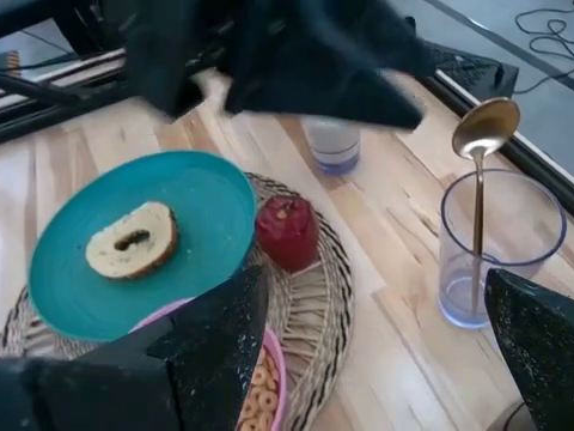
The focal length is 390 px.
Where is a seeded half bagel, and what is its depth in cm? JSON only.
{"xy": [132, 246], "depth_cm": 43.1}
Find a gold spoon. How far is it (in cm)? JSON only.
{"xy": [488, 126], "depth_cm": 27.1}
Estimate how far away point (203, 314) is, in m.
0.07
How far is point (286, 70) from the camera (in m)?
0.15
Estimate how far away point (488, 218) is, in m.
0.34
